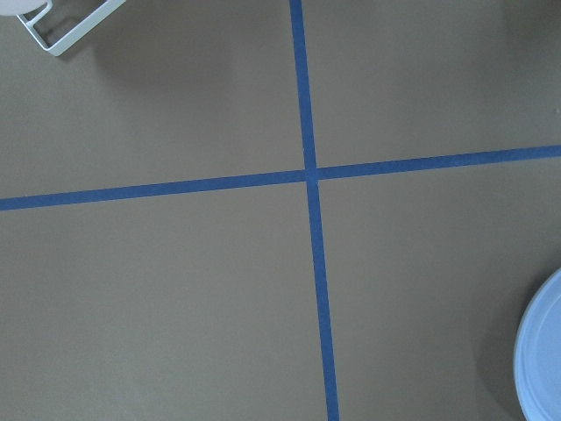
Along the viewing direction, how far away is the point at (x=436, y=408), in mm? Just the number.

346

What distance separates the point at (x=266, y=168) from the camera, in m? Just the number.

0.339

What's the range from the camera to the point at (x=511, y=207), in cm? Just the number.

33.4

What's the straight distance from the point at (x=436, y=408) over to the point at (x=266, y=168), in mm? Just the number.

249

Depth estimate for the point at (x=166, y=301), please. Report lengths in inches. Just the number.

13.6

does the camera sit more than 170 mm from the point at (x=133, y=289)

yes

